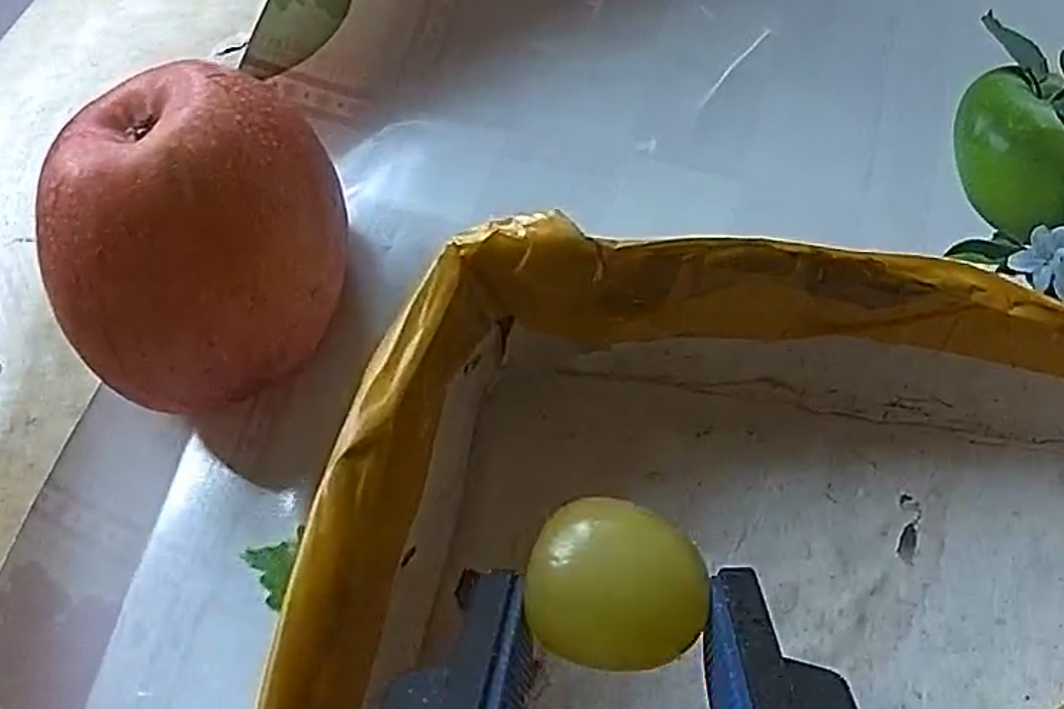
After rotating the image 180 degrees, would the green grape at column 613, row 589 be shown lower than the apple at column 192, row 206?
no
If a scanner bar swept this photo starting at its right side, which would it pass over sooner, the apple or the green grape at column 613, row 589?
the green grape
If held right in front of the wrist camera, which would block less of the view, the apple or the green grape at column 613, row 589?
the green grape
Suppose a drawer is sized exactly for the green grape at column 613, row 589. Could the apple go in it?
no
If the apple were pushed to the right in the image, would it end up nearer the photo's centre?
yes
